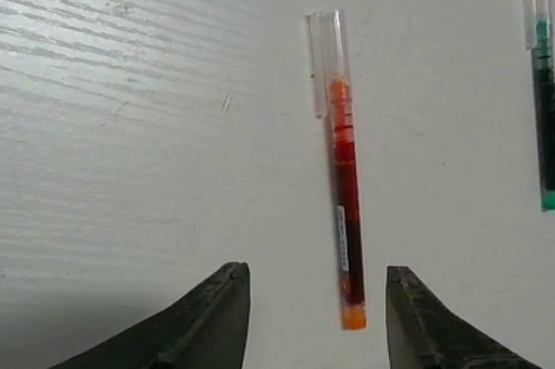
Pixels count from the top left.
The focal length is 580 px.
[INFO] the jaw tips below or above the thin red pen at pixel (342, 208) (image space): Below.
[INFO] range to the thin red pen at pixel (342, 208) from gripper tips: 11cm.
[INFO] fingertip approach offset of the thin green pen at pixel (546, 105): 18cm.
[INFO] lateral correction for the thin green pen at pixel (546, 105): Right.
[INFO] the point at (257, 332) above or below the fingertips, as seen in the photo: Below.
